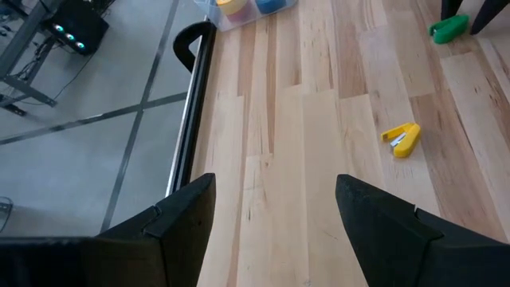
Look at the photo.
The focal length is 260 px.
<question>Lateral shift needed to align the end effector with the small yellow stapler? No need to be exact.</question>
<answer>16 cm to the right</answer>
<question>What advance is still needed to bring the fingertips level with the small yellow stapler? No need to be exact.</question>
<answer>about 18 cm</answer>
